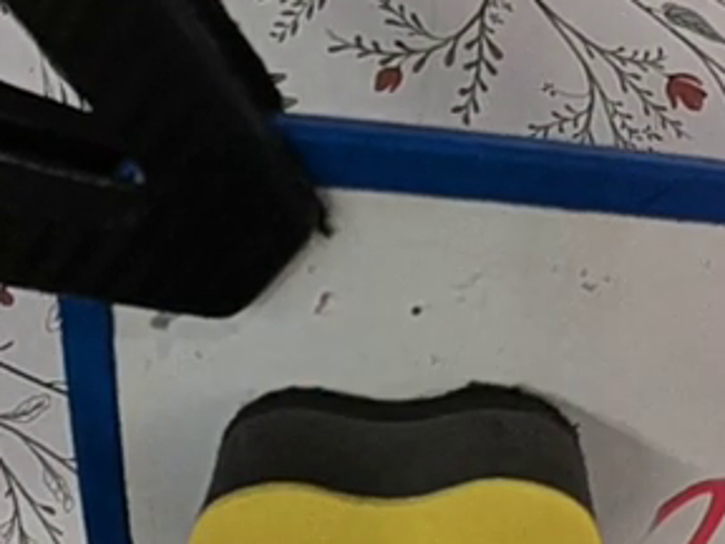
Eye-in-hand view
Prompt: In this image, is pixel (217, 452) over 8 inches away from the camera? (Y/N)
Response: N

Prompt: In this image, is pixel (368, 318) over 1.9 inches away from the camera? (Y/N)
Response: Y

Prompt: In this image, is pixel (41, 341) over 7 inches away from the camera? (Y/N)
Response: Y

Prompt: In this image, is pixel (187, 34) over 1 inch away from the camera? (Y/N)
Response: Y

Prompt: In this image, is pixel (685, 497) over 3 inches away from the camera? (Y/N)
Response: Y

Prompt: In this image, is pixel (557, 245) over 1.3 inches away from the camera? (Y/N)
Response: Y

